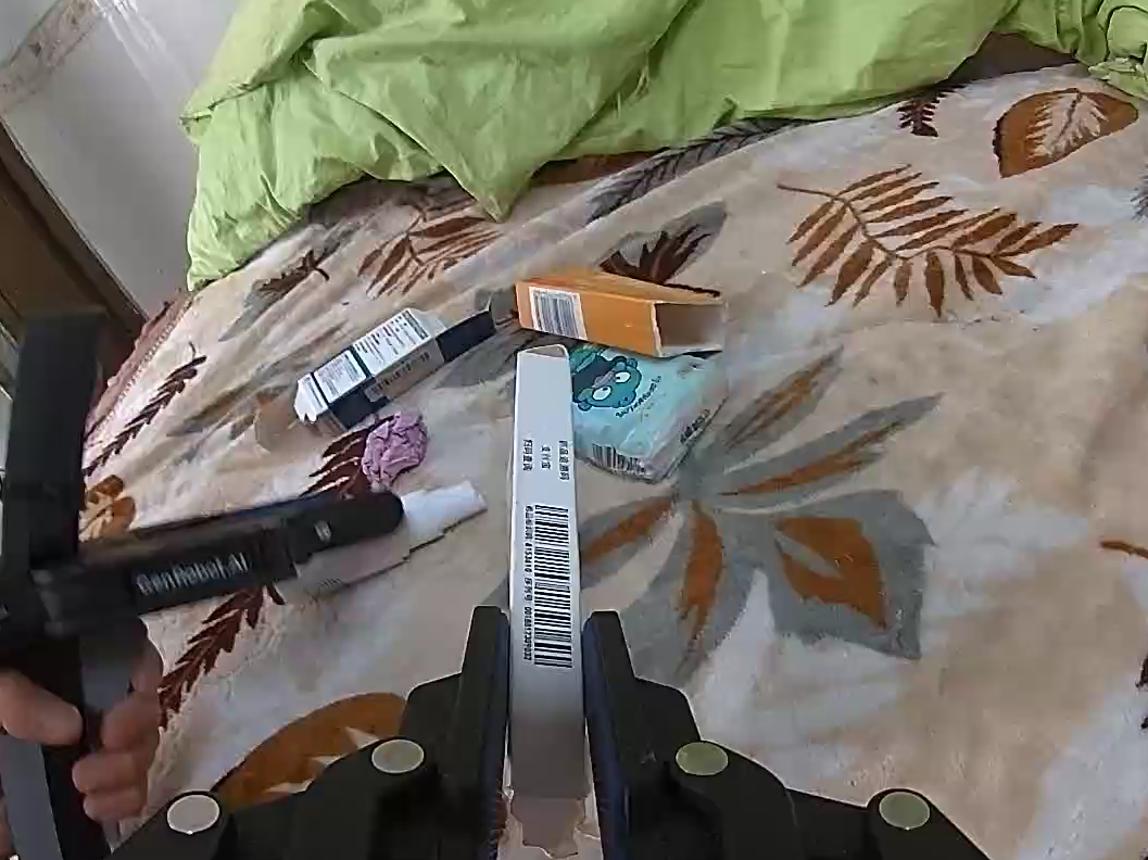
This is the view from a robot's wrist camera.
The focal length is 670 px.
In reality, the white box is 13 millimeters wide.
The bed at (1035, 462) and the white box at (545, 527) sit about 175 millimeters from each other.
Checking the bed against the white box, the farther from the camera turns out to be the bed.
